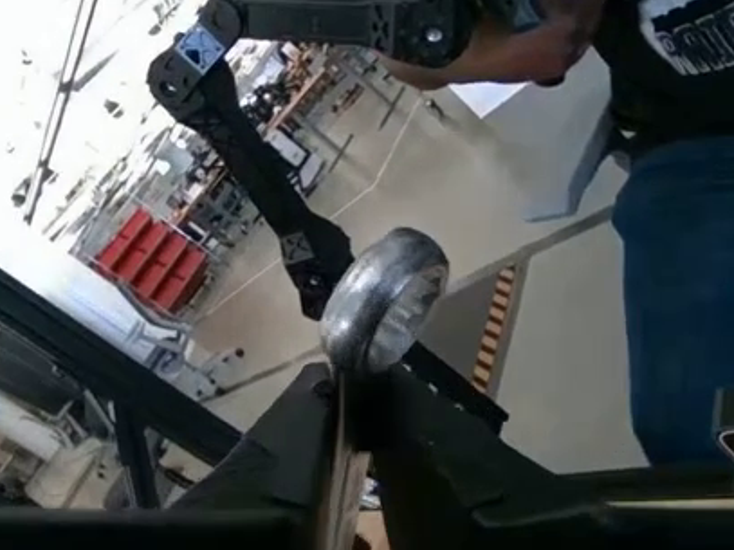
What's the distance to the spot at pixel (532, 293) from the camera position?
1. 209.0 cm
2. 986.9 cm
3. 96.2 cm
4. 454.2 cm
1
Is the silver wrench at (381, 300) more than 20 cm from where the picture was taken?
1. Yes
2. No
2
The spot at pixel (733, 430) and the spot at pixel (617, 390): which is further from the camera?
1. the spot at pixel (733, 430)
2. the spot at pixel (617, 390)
2
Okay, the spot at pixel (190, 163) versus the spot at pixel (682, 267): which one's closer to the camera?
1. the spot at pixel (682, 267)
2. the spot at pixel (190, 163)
1
